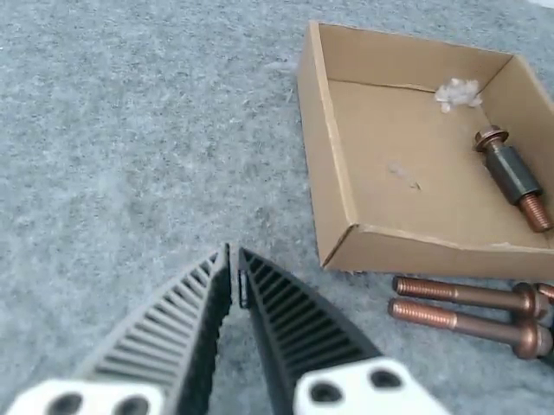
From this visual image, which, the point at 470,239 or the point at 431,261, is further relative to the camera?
the point at 470,239

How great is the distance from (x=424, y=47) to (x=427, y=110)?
1.68 inches

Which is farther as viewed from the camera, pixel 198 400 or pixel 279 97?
pixel 279 97

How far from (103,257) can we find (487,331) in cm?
18.6

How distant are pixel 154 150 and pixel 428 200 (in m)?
0.165

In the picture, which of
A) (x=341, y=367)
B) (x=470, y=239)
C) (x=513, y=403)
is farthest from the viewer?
(x=470, y=239)

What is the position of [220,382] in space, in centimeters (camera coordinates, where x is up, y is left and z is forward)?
(-7.3, 2.3, 16.4)

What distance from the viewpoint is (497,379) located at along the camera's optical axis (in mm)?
183

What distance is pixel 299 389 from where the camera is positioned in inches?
2.94

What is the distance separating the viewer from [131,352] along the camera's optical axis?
0.282ft

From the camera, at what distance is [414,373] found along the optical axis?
0.585 feet

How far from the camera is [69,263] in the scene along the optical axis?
182mm

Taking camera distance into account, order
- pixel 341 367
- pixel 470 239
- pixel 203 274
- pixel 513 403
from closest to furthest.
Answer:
1. pixel 341 367
2. pixel 203 274
3. pixel 513 403
4. pixel 470 239

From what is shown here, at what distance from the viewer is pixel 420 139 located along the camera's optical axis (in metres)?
0.264

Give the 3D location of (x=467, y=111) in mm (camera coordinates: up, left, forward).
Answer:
(71, -140, 288)

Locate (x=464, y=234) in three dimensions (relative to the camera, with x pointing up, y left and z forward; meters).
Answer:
(-0.015, -0.109, 0.226)

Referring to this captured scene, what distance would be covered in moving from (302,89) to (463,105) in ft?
0.420

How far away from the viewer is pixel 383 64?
0.274m

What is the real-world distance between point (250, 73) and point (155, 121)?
3.19 inches

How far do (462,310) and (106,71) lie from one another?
25.7 centimetres

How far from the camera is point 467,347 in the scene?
190 mm

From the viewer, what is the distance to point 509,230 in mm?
234
